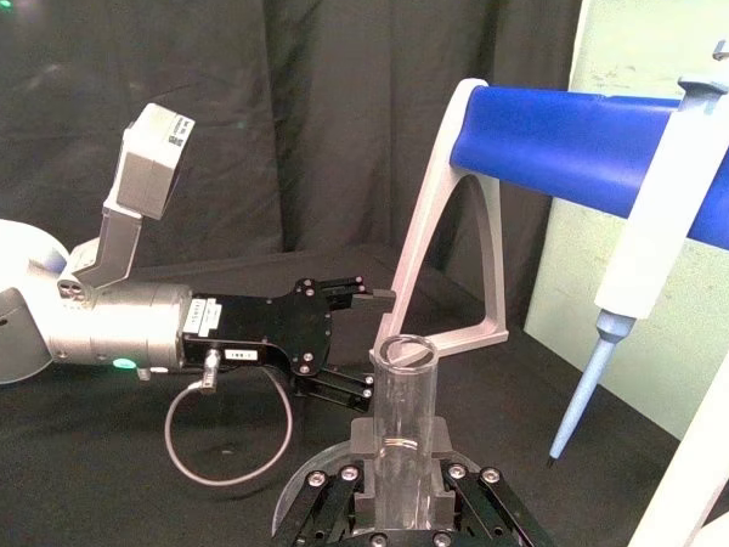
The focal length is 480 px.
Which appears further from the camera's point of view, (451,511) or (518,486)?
(518,486)

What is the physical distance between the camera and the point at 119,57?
0.61 m

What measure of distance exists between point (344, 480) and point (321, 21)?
27.08 inches

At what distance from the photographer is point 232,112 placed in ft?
2.21

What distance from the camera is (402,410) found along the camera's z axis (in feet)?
0.42

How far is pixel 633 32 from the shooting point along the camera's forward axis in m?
0.70

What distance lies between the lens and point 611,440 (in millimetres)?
409

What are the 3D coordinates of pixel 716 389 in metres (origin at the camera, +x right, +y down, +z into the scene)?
(0.169, 0.056, 0.228)

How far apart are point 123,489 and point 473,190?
38.5cm

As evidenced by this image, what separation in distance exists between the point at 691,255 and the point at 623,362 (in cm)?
22.8

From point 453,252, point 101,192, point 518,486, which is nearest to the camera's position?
point 518,486

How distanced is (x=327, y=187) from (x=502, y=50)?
0.35 meters

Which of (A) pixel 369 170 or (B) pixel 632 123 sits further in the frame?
(A) pixel 369 170

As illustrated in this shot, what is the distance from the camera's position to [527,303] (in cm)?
99.4

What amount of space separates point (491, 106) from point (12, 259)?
35.6cm

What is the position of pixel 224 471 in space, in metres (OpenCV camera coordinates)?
(-0.105, 0.149, 0.356)

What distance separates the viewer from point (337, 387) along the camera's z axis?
0.31 meters

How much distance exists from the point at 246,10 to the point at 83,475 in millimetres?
574

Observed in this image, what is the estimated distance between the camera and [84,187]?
0.66m

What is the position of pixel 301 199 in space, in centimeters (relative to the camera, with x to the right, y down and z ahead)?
(-10.2, -12.0, 77.9)

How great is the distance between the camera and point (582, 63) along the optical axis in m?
0.79

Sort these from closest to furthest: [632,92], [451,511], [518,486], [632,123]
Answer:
[451,511] < [632,123] < [518,486] < [632,92]

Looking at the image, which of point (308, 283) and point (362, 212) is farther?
point (362, 212)
